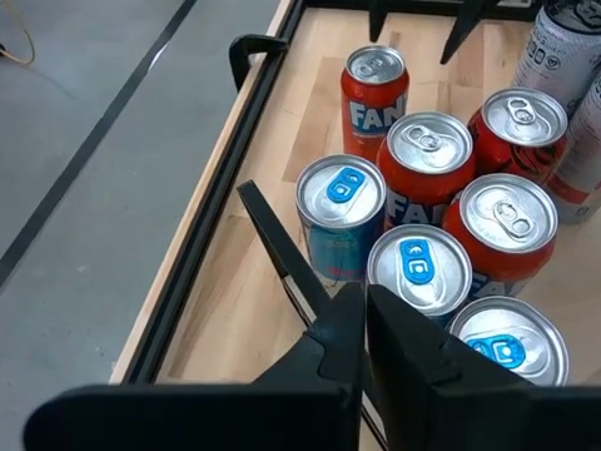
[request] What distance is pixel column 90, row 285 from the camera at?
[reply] 54.5 inches
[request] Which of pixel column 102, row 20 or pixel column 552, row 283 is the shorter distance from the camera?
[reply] pixel column 552, row 283
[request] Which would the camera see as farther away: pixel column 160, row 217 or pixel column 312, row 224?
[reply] pixel column 160, row 217
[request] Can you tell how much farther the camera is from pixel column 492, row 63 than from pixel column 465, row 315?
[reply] 13.4 inches
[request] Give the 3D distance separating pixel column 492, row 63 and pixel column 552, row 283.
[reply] 13.3 inches
